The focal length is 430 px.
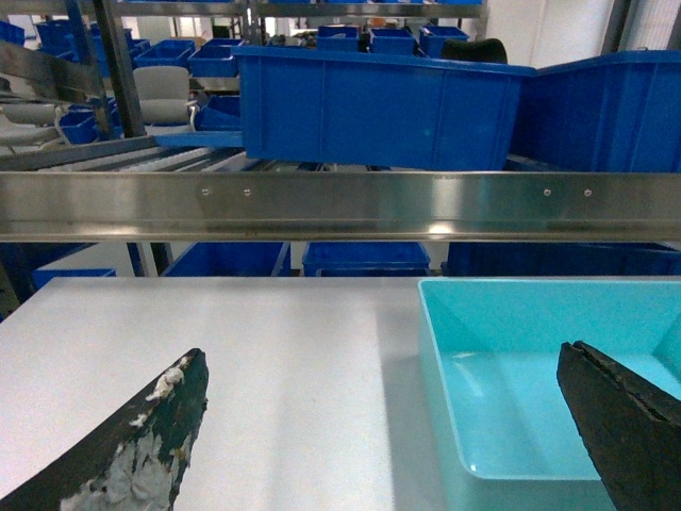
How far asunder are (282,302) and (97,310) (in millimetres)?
253

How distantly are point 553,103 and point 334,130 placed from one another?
0.361 meters

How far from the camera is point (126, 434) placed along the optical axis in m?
0.070

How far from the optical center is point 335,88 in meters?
0.664

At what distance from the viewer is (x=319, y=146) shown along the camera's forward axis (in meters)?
0.704

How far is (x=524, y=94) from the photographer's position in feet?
2.632

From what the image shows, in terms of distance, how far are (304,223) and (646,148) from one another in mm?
465

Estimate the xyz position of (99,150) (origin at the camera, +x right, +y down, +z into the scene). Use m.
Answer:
(-0.587, -0.270, 1.006)

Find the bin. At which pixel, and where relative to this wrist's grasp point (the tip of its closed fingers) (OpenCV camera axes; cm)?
(437, 362), offset (6.5, 5.9, 25.5)

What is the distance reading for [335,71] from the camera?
654mm

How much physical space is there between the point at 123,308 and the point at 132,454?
1.935ft

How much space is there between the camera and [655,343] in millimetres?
496

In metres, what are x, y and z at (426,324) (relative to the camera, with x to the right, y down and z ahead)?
(0.074, 0.057, 0.412)

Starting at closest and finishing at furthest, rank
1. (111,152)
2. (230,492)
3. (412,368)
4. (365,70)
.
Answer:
(230,492), (412,368), (365,70), (111,152)

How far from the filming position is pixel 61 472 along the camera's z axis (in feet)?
0.210

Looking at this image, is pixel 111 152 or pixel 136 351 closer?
pixel 136 351

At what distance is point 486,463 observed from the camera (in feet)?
1.220

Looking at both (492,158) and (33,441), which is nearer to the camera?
(33,441)
